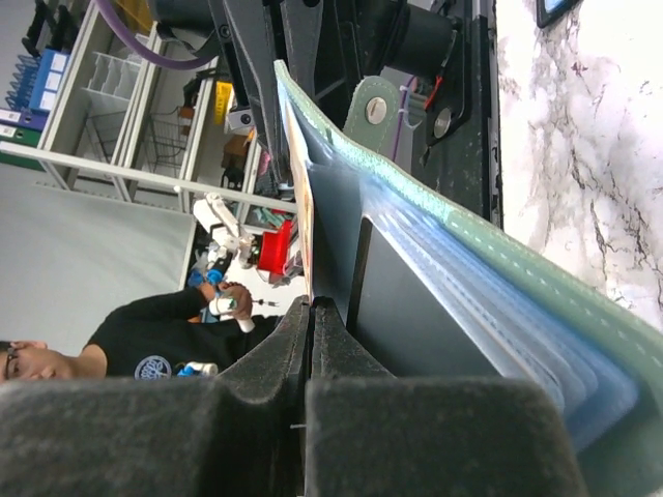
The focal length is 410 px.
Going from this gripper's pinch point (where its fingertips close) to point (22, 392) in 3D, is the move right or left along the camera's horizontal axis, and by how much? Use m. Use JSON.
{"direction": "left", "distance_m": 0.020}

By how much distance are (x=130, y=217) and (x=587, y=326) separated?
283.1 cm

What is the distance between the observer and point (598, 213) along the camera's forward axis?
0.229 metres

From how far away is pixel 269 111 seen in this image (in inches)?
6.50

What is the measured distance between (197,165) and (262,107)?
2.232 m

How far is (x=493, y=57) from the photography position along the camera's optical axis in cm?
36.3

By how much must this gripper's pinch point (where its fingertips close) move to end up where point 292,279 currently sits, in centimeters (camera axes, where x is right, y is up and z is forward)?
(-11.0, -5.6, 97.2)

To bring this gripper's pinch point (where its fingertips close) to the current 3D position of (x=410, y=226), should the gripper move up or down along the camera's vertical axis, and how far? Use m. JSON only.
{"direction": "up", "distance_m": 0.025}

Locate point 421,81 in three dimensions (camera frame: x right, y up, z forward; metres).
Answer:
(0.102, 0.201, 0.476)

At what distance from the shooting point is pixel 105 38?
2200mm

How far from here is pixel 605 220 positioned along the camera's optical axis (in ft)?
0.731

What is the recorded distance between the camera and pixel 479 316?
3.09 inches

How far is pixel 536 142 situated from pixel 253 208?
6.973 feet

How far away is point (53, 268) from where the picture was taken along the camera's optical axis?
238.1 centimetres

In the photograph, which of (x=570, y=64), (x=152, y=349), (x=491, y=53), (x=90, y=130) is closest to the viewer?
(x=570, y=64)

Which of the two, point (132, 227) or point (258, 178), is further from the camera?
point (132, 227)

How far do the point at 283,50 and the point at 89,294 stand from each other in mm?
2696

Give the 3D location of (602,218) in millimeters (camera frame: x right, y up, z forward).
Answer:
(150, 18, 225)

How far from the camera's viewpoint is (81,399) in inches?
1.30

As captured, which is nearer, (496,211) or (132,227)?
(496,211)

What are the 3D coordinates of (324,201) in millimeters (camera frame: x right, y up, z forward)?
(-3, 15, 124)

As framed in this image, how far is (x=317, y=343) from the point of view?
0.098 meters

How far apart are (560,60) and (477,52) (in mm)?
119

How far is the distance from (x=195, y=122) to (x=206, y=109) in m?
0.113

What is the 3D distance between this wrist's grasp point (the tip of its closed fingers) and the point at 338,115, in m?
0.112

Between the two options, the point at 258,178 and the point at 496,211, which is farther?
the point at 258,178

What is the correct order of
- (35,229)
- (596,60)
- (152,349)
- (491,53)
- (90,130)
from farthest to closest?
(35,229)
(90,130)
(152,349)
(491,53)
(596,60)
